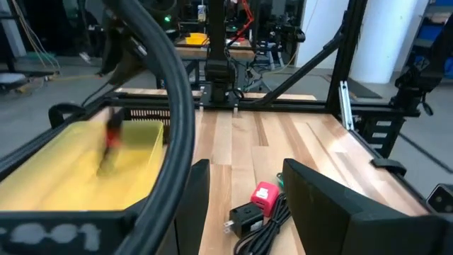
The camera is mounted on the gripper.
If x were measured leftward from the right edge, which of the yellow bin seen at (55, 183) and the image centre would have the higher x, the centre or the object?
the object
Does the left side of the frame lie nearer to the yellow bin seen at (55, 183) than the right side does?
yes
